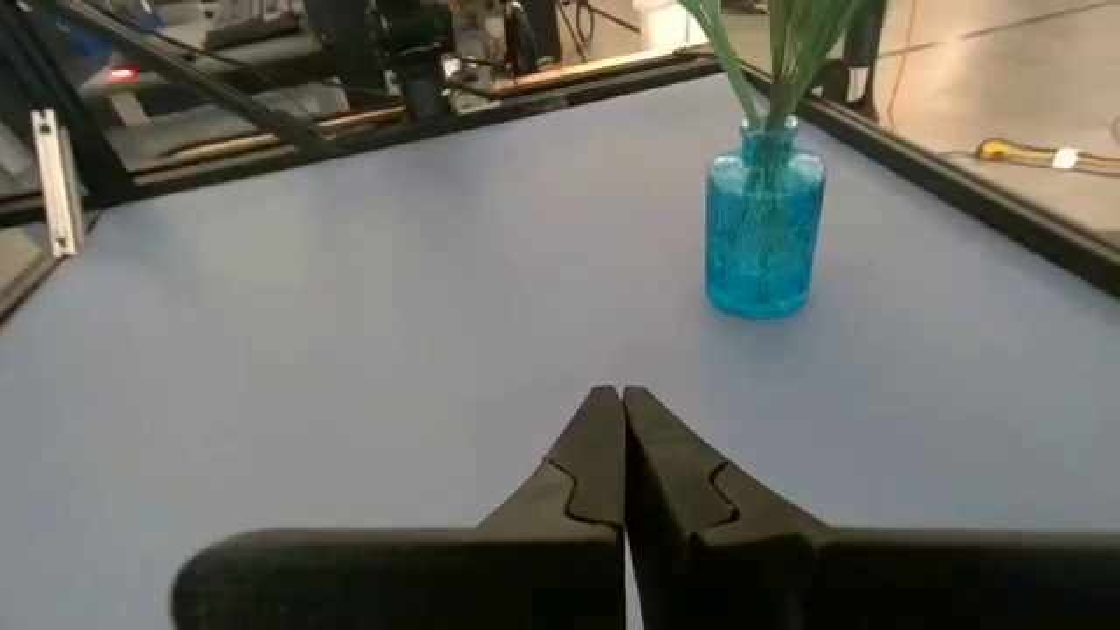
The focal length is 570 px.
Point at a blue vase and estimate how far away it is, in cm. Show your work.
Location: (763, 177)
Endpoints: (761, 319), (768, 130)
Span in the image = √((768 − 761)² + (319 − 130)²) = 189 px
Physical span ≈ 11.1 cm
Distance = focal length × physical span ÷ span in the image = 570 × 11.1 ÷ 189 = 33.5 cm
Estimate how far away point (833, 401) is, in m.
0.297
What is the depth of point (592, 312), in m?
0.383
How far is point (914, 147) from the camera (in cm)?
47.1
